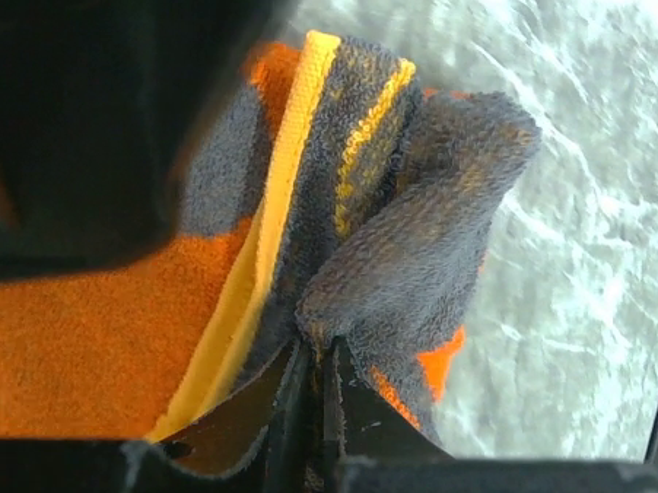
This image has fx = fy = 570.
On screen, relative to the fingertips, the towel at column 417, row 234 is higher.
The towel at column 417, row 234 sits 40 mm from the gripper's fingertips.
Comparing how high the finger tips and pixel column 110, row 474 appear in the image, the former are higher.
